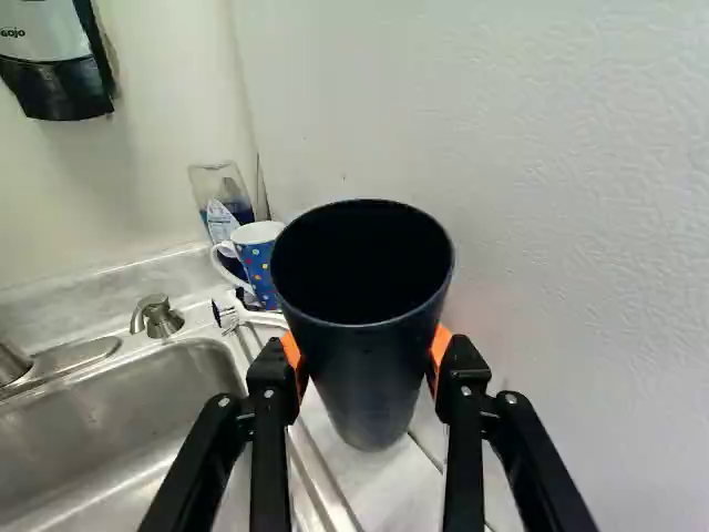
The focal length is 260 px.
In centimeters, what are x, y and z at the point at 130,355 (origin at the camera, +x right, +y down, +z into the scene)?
(-35.8, 12.0, 39.6)

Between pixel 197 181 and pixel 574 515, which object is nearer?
pixel 574 515

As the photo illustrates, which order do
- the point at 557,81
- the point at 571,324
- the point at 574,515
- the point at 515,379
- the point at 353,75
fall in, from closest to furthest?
the point at 574,515, the point at 557,81, the point at 571,324, the point at 515,379, the point at 353,75

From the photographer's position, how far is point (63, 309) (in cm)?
41.4

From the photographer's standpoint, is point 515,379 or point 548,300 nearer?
point 548,300

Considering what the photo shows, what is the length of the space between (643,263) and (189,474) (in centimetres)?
18.8

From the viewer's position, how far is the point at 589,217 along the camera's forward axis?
11.4cm

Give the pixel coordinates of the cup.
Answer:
(366, 382)

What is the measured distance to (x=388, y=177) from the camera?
0.684ft

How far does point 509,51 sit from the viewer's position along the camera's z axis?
0.119 metres

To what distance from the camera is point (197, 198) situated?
447 mm

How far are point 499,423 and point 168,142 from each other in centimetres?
56.3

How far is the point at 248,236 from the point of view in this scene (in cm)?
41.8

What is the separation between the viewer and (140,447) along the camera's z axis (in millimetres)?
427

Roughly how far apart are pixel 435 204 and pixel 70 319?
60.1 cm

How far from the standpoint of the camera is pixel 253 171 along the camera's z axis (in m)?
0.492

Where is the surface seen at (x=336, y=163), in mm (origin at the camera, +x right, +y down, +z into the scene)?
(-29, -113, 263)

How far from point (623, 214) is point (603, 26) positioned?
7.0 cm
